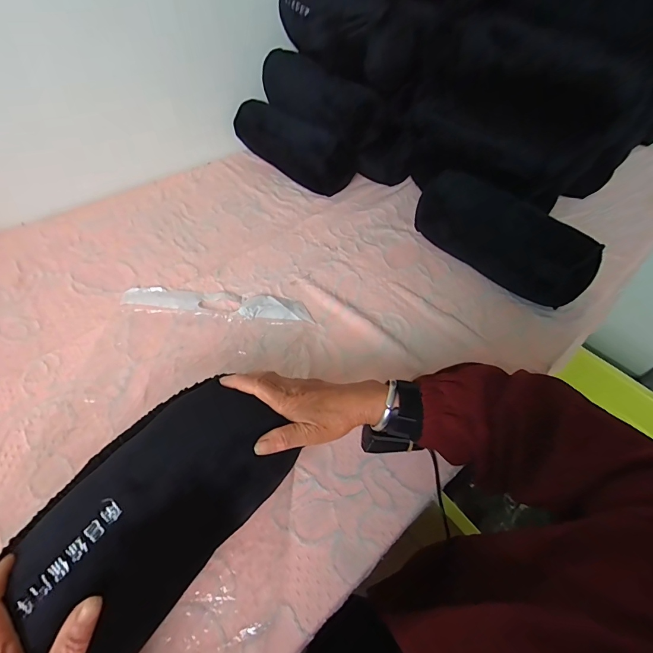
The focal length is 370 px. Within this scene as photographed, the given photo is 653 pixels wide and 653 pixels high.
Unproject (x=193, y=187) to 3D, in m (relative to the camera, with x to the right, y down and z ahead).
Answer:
(-0.282, -0.296, 0.793)

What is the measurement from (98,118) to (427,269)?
831mm

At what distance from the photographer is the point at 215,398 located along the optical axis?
0.386 metres

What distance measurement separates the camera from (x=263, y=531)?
0.389 meters

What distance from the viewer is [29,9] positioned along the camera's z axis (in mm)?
745

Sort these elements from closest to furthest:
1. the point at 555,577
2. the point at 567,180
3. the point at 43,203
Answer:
the point at 555,577
the point at 567,180
the point at 43,203

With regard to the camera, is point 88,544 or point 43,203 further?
point 43,203

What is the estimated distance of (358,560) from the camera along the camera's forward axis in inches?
14.77

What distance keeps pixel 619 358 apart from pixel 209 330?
5.368 ft

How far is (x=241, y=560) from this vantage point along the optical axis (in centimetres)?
37.1

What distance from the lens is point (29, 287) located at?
0.592 metres

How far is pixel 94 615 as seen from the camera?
26.5cm

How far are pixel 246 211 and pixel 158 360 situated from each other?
36.6 centimetres

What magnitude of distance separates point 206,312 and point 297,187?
39.0cm

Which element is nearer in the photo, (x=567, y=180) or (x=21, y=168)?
(x=567, y=180)

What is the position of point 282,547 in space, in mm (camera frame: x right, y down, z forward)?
(-44, 222, 375)

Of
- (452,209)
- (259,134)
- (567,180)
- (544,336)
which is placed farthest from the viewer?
(259,134)

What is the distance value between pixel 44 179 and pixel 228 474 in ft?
3.017

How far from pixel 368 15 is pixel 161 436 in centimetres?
69.5

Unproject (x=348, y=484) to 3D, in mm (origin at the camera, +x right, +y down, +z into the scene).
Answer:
(25, 178, 422)

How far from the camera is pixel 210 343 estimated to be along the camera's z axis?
1.736ft

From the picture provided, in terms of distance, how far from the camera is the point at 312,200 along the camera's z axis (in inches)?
30.37

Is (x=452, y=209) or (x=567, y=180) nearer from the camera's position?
(x=452, y=209)
